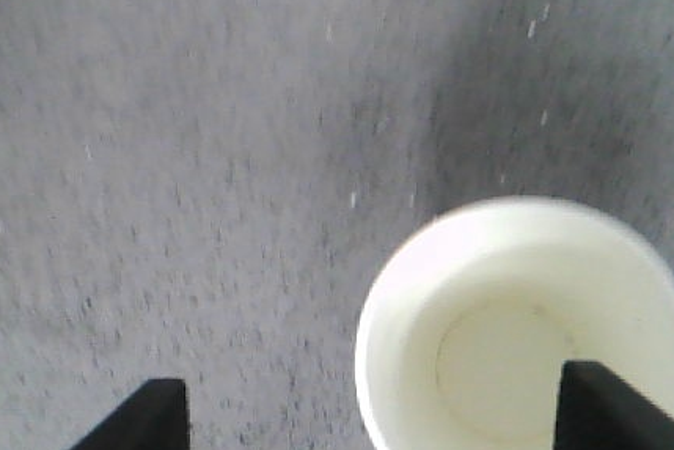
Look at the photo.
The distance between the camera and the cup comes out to twenty-eight centimetres.
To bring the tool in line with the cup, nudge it right.
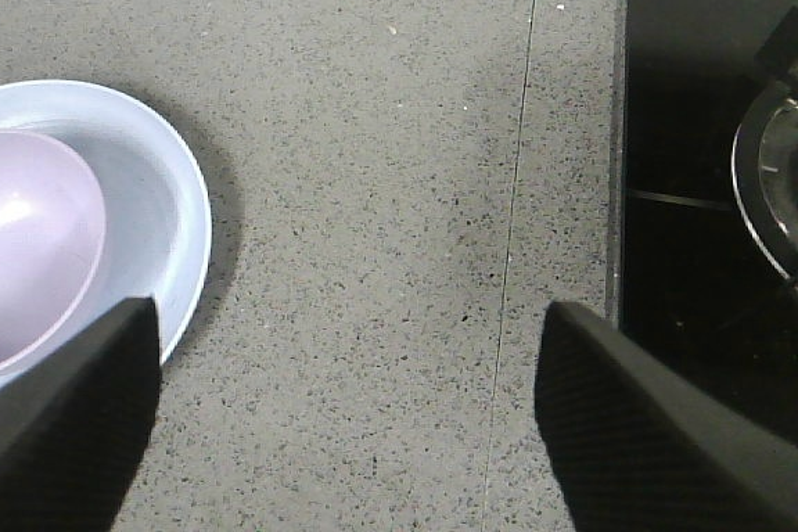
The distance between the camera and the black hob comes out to thirty-seven centimetres.
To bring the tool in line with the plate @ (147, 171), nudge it left.
